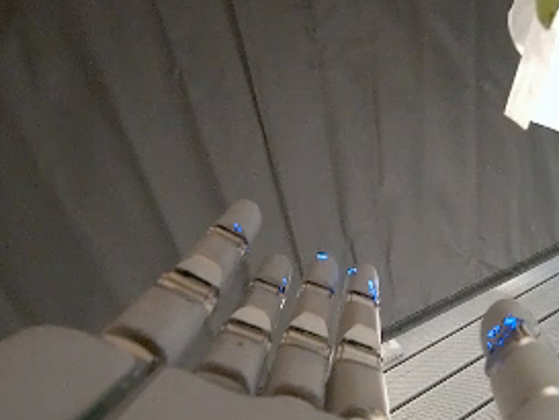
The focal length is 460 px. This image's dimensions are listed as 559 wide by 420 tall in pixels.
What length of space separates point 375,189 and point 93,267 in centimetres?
43.1

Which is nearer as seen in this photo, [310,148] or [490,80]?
[310,148]

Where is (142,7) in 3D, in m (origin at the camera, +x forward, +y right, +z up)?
(0.621, -0.151, 0.213)

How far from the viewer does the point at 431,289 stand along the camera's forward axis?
0.851m

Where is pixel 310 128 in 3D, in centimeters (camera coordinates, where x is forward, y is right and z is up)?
(71.2, 5.2, 10.9)

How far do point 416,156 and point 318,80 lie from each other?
8.30 inches

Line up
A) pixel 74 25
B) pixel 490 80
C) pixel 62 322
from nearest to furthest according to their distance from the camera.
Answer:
pixel 74 25
pixel 62 322
pixel 490 80

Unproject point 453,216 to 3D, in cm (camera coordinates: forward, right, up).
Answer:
(83.2, 33.1, -0.9)

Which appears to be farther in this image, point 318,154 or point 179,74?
point 318,154

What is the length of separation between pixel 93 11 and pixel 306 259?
398 mm

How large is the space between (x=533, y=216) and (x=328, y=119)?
0.506 metres

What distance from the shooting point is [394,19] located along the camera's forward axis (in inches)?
28.39

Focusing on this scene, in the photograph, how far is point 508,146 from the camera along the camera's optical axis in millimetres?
840

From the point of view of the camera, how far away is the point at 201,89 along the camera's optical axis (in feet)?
2.154

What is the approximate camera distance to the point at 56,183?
2.052 ft

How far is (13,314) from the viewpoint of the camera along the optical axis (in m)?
0.638

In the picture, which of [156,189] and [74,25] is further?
[156,189]

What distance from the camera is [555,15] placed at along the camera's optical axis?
0.129m

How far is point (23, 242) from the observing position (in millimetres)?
627

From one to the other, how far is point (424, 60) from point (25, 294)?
64.7 cm

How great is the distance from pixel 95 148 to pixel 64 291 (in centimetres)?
17.7

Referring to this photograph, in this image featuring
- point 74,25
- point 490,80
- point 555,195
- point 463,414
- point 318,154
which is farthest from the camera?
point 463,414

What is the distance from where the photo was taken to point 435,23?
2.439ft
